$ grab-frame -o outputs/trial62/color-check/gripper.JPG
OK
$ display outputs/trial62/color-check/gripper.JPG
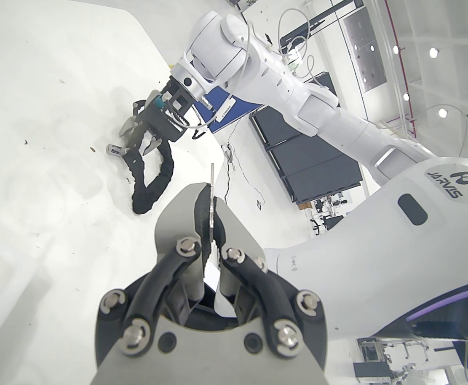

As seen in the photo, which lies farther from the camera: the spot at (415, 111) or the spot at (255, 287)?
the spot at (415, 111)
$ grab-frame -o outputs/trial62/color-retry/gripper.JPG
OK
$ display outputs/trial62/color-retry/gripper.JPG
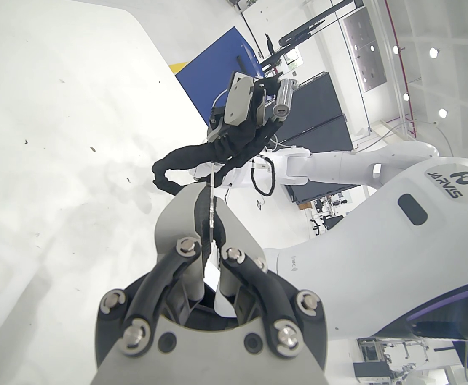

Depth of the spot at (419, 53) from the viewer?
roughly 410.4 cm
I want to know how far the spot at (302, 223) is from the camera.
roughly 559.5 cm
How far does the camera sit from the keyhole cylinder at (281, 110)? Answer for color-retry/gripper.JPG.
roughly 24.1 cm
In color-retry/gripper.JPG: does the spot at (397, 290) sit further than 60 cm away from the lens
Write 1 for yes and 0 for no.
0
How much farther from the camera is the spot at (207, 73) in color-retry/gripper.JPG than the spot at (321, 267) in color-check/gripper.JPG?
75.2 cm
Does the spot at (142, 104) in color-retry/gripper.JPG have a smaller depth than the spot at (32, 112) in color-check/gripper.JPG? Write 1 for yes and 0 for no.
0
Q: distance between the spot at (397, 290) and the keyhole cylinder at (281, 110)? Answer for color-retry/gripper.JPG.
roughly 34.5 cm
